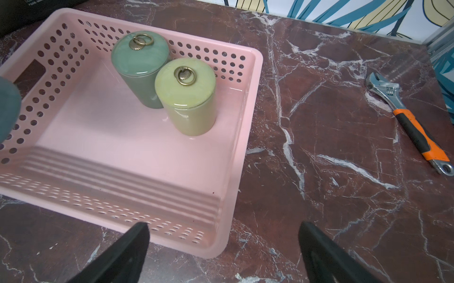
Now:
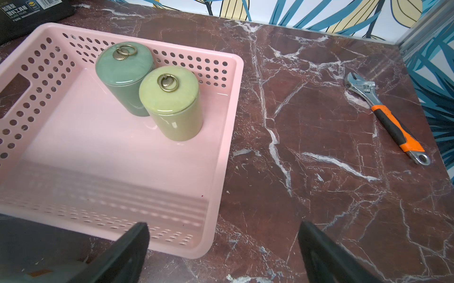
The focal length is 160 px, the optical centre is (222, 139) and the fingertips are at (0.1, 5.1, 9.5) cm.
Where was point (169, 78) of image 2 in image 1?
[186, 71]
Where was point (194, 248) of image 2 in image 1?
[207, 248]
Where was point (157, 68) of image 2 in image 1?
[174, 60]
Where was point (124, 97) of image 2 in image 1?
[137, 88]
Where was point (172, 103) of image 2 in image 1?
[188, 97]
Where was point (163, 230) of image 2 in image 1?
[175, 226]
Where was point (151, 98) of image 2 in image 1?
[167, 91]
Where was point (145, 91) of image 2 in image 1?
[160, 84]
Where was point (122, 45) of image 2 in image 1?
[138, 34]
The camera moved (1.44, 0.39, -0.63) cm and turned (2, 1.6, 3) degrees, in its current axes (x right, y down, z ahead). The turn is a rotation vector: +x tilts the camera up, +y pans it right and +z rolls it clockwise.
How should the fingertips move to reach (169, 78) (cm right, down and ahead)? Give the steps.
Match in image 1: (186, 71)
Lens distortion: small
Corrected for the turn = (186, 71) rotated by (-2, -1.6, -3) degrees = (178, 79)
Parallax in x = 178 - 169 = 9 px, too small to triangulate
Depth by eye ≈ 20.6 cm
Right of the camera ≈ -6.9 cm
Down from the camera ≈ -7.3 cm
From the fingertips = (right, down, depth) - fingertips = (-6.9, -7.3, 20.6) - (0.1, 5.1, 9.5) = (-7.0, -12.4, 11.1) cm
Is that point where the fingertips would close? no
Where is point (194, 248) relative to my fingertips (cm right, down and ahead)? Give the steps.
Match in image 1: (207, 248)
Lens distortion: small
Corrected for the turn = (207, 248) rotated by (-2, -1.6, -3) degrees = (208, 257)
Parallax in x = 208 - 194 = 14 px
Pixels from centre = 208 - 222 = -14 px
Depth = (focal length × move right - pixels from centre × move ahead) / parallax = (160 × 1.44 - (-14) × (-0.63)) / 14 = (230.4 - 8.82) / 14 = 221.58 / 14 = 15.8 cm
Right of the camera ≈ -2.9 cm
Down from the camera ≈ 10.1 cm
From the fingertips = (right, down, depth) - fingertips = (-2.9, 10.1, 15.8) - (0.1, 5.1, 9.5) = (-3.0, 5.0, 6.3) cm
Is that point where the fingertips would close? no
